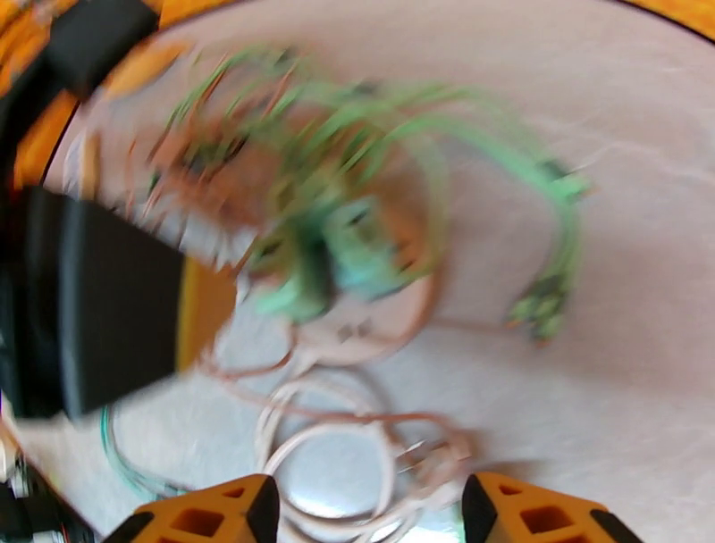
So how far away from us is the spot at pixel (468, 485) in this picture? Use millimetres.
about 84 millimetres
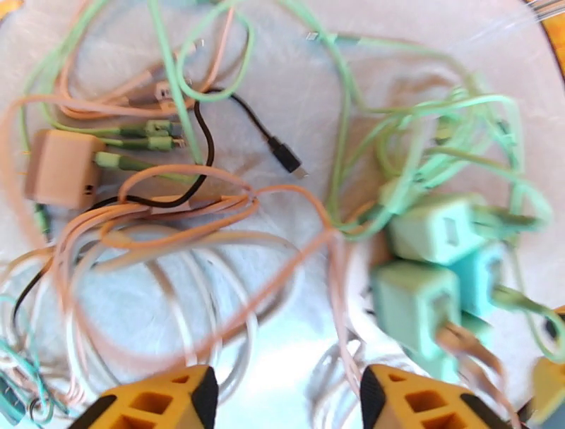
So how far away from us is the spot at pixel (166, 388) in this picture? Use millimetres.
about 69 millimetres
